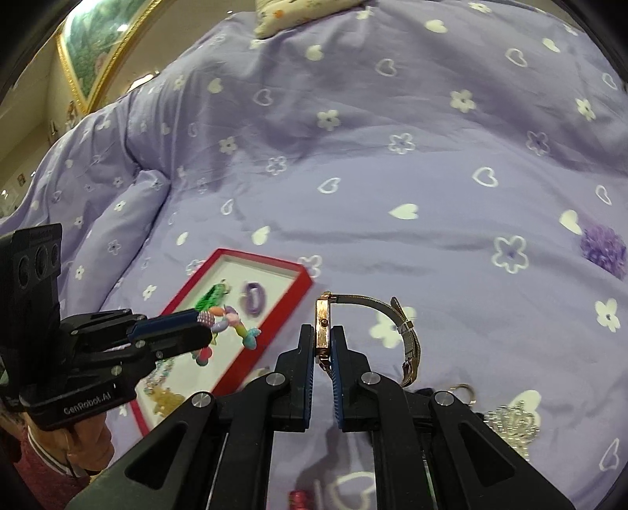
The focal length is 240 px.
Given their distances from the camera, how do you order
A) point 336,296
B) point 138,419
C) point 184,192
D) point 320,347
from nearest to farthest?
point 320,347, point 336,296, point 138,419, point 184,192

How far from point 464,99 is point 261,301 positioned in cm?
44.4

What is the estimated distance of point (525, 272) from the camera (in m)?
0.176

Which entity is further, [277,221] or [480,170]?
[277,221]

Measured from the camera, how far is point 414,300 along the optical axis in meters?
0.216

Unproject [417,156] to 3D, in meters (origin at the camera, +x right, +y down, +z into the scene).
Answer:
(0.156, -0.178, 0.328)

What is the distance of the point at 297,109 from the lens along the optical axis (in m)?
0.384

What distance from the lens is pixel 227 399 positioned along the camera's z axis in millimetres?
73

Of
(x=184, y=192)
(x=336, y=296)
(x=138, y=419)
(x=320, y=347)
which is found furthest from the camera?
(x=184, y=192)

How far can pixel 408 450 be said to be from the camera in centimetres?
4.7

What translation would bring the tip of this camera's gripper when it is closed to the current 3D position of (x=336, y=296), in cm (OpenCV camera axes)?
(0.9, -2.1, 1.0)

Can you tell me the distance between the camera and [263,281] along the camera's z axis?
328mm

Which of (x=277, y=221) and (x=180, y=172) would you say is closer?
(x=277, y=221)

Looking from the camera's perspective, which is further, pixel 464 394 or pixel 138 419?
pixel 138 419

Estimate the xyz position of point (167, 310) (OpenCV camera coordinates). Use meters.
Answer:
(-0.249, 0.067, 0.338)

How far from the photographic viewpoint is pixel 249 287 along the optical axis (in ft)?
1.013

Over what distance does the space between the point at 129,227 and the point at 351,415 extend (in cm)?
78.0

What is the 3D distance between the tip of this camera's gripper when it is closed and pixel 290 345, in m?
0.120

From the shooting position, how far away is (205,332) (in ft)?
0.473

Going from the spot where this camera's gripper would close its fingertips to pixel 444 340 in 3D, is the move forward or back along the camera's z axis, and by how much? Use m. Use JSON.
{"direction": "forward", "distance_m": 0.051}

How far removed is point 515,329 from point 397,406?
0.171 metres

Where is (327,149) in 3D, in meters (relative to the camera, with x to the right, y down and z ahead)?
(0.016, -0.220, 0.405)

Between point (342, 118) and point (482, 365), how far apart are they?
424 mm

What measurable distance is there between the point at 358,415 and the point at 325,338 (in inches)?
2.03

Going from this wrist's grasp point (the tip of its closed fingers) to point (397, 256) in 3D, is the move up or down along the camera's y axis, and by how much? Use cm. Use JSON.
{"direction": "up", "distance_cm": 5.1}

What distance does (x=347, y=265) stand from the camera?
280mm

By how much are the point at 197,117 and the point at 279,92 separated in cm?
23.0
